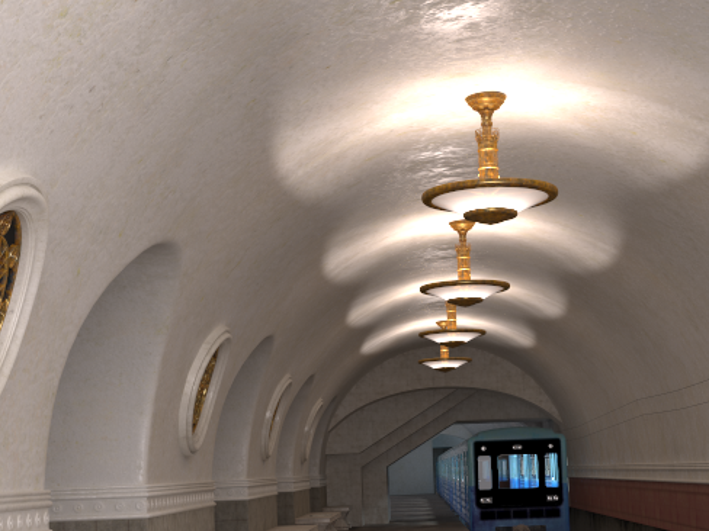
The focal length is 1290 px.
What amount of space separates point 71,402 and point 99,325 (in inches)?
27.9

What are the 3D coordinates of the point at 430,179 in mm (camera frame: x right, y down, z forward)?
(716, -802, 12124)

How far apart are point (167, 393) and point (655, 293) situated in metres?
6.11

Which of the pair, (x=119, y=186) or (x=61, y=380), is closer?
(x=119, y=186)

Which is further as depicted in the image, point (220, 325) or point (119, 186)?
point (220, 325)

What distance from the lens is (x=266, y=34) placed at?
7073 millimetres

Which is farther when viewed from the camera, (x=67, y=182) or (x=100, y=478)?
(x=100, y=478)

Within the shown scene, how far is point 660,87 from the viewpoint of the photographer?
28.9ft

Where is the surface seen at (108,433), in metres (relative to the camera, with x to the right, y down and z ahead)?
(-1.91, 1.31, 10.04)

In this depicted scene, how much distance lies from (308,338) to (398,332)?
704cm

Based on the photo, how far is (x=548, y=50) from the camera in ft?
28.2

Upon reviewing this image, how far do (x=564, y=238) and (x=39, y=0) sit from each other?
32.9 ft

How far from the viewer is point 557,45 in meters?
8.49

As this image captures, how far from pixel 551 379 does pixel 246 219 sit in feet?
55.4

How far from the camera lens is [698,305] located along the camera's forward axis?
514 inches

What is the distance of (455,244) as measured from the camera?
1584 centimetres

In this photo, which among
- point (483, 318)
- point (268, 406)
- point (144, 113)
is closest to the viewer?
point (144, 113)

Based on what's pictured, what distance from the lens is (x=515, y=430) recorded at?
27924mm

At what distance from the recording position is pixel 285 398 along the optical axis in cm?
1810

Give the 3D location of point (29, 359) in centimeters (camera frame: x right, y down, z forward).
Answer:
(-170, 50, 683)

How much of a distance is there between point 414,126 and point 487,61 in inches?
57.8

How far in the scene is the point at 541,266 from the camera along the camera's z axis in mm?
16515

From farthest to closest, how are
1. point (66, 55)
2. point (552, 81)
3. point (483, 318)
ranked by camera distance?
point (483, 318) → point (552, 81) → point (66, 55)
